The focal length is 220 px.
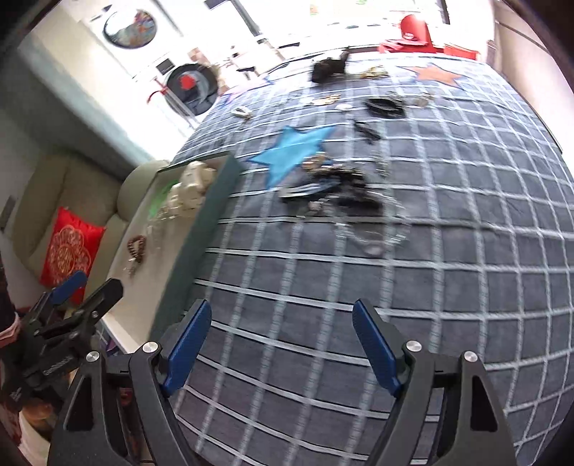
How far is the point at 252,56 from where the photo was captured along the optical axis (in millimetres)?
1212

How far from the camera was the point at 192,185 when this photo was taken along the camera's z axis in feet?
0.797

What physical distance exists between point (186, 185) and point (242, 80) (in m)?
2.085

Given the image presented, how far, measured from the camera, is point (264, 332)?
0.177 m

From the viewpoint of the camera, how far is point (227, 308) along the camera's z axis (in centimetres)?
20.3

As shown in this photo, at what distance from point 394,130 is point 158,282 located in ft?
1.184

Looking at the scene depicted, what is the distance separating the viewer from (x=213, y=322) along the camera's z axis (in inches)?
7.95

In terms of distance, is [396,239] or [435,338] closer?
[435,338]

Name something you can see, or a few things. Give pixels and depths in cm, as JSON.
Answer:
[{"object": "checked cloth", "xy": [448, 251], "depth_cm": 14.0}]

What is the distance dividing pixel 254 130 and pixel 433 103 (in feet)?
0.965

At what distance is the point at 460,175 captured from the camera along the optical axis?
0.158 meters

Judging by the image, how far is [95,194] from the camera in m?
0.821

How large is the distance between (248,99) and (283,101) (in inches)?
5.29

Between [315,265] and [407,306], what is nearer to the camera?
[407,306]

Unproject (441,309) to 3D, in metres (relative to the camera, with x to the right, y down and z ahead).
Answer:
(0.118, 0.047, 0.126)

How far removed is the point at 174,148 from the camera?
1112 mm

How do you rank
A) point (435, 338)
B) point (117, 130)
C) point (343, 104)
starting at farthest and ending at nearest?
point (117, 130)
point (343, 104)
point (435, 338)

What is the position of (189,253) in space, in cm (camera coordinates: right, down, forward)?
(-10.0, 0.9, 22.8)
